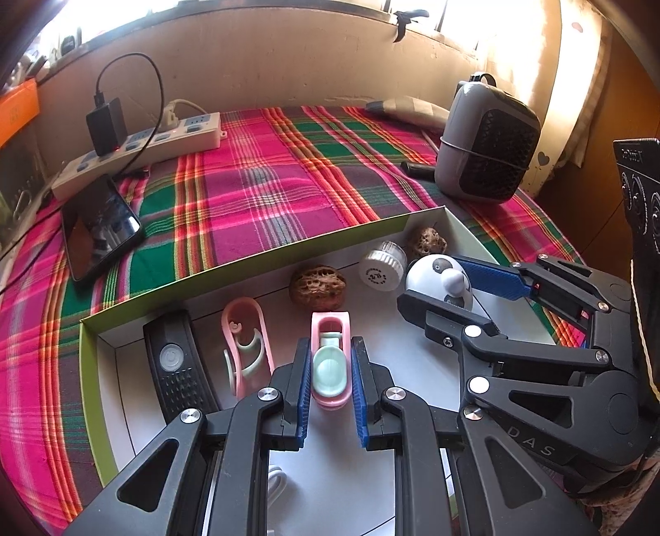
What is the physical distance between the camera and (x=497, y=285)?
0.413 feet

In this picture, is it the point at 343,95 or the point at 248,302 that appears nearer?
the point at 248,302

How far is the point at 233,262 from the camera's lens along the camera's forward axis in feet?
0.373

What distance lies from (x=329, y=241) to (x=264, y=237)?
0.057 metres

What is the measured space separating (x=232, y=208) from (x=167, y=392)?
0.145m

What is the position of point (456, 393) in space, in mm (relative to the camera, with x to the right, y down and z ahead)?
(73, 65, 123)

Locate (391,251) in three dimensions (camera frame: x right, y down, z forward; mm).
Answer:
(35, -16, 141)

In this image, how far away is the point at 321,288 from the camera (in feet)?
0.408

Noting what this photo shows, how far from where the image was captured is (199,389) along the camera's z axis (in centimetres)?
8.9

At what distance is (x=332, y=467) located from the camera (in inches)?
3.76

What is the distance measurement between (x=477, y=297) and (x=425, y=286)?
6.1cm

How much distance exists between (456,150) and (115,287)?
0.301 m

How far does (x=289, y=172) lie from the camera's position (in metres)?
0.222

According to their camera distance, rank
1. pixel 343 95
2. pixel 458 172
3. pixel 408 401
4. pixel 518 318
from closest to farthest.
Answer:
pixel 408 401
pixel 518 318
pixel 458 172
pixel 343 95

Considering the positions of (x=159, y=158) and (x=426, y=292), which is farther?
(x=159, y=158)

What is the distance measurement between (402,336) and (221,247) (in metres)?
0.129

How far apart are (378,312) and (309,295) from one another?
1.83 inches

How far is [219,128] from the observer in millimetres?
244

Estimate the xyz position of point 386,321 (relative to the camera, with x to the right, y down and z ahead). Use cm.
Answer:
(3.3, 2.4, 14.5)

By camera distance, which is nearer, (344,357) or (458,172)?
(344,357)

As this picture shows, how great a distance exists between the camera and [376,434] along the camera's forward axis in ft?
0.214

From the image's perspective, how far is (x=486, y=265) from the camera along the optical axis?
0.129 metres

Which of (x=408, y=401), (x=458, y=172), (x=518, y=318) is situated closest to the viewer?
(x=408, y=401)
